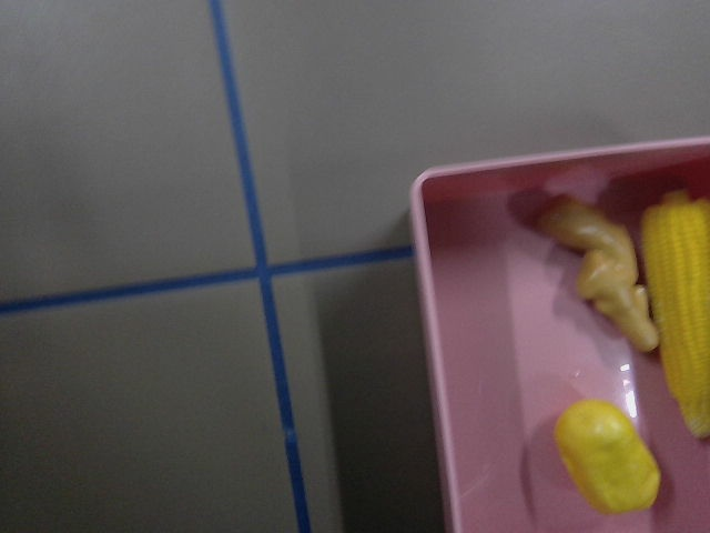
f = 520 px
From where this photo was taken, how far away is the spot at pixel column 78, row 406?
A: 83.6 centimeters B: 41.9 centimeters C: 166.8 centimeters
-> B
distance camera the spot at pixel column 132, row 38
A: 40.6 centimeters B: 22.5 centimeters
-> A
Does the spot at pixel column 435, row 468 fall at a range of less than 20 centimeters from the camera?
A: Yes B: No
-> B
